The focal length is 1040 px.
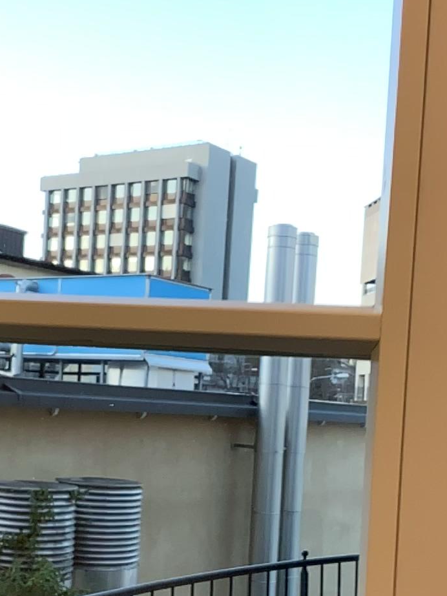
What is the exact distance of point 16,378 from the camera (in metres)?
1.77

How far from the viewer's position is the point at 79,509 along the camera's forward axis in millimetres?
2096

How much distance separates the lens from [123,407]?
7.76 feet

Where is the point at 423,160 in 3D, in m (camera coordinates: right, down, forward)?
(0.12, -0.08, 0.62)

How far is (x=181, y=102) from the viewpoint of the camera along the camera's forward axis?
2.75 m

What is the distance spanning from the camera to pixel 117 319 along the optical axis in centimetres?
64

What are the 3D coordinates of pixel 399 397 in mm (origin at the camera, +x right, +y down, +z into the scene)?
(103, 59, 612)

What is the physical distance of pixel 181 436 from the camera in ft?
9.27

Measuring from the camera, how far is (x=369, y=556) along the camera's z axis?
62 centimetres

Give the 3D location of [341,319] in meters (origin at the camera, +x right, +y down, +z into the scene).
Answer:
(0.07, 0.01, 0.64)

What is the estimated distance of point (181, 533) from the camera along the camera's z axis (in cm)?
283

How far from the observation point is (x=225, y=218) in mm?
3319
